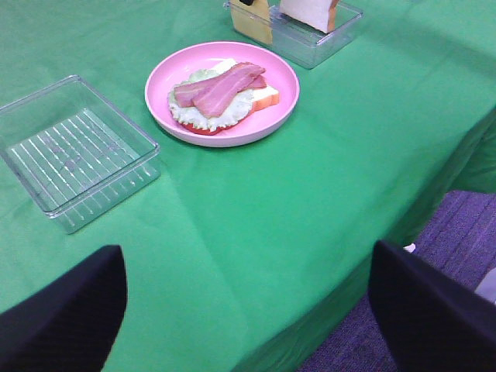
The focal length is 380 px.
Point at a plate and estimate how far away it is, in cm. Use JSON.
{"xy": [181, 63], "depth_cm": 57.6}
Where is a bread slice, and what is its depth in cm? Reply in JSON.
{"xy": [318, 13], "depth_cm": 65.1}
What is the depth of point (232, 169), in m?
0.47
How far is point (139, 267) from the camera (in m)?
0.39
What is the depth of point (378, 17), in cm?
70.2
